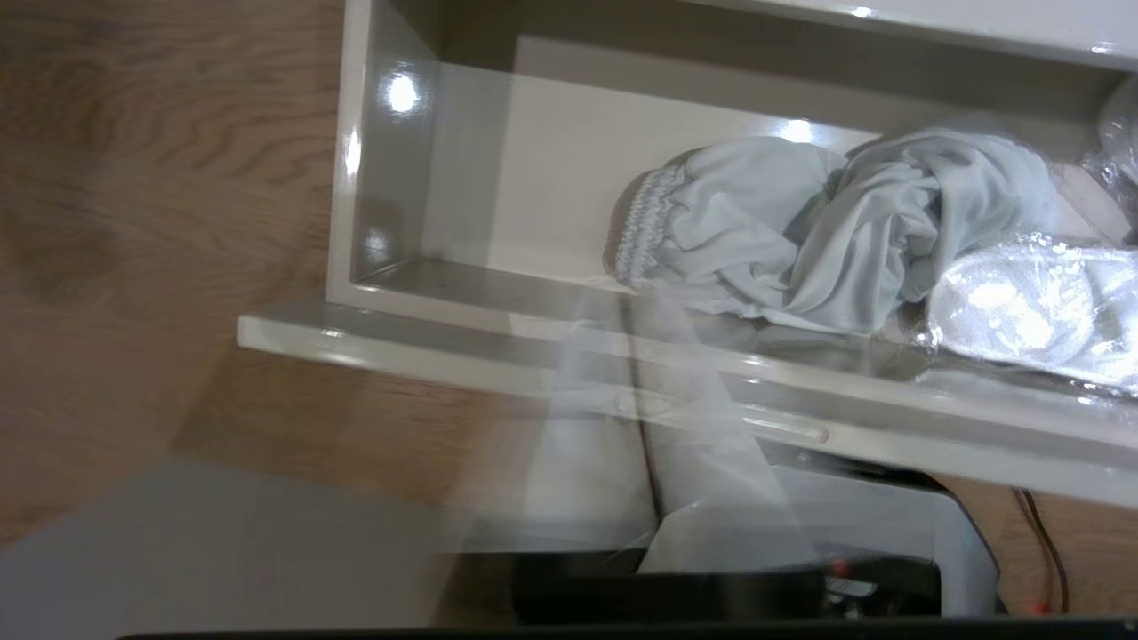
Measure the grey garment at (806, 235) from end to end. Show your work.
Real size: about 34.4 cm
Edges: (619, 247), (1054, 221)
Apparent size = sqrt((1054 - 619)^2 + (247 - 221)^2) = 436 px
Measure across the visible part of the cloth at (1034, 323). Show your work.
Real size: about 10.0 cm
Edges: (1031, 368), (1042, 244)
Apparent size = sqrt((1042 - 1031)^2 + (368 - 244)^2) = 124 px
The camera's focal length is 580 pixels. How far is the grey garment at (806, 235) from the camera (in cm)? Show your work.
Distance = focal length * real size / apparent size = 580 * 34.4 / 436 = 45.8 cm
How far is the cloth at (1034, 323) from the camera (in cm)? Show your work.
Distance = focal length * real size / apparent size = 580 * 10.0 / 124 = 46.8 cm
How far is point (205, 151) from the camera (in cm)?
92.2
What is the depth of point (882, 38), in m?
0.461
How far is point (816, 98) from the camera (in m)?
0.480
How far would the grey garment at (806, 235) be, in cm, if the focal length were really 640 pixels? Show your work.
Distance = focal length * real size / apparent size = 640 * 34.4 / 436 = 50.5 cm
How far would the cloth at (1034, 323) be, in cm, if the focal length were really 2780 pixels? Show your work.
Distance = focal length * real size / apparent size = 2780 * 10.0 / 124 = 224.2 cm
